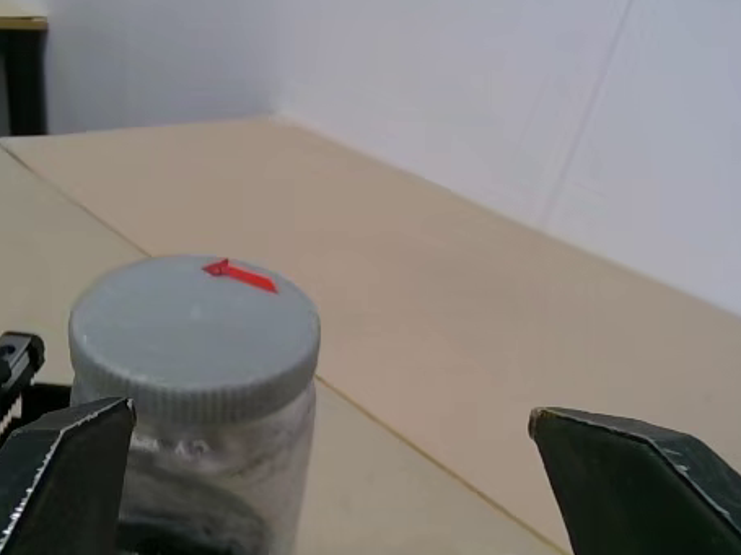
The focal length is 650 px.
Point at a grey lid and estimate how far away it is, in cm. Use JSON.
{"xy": [206, 349], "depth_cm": 11.8}
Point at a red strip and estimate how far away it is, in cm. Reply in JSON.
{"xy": [220, 267], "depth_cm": 14.5}
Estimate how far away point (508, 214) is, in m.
0.718
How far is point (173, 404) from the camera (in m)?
0.112
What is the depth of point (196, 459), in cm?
11.9
